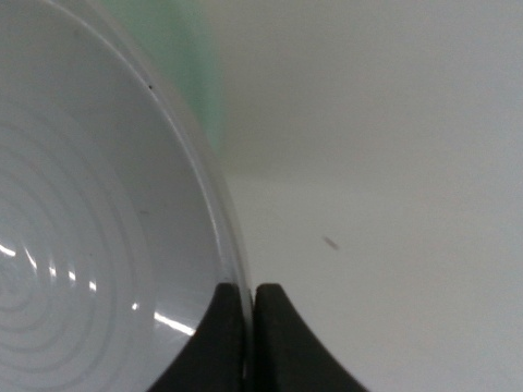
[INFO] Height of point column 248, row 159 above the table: 0.0 inches.
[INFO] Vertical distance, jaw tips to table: 5.0 inches.
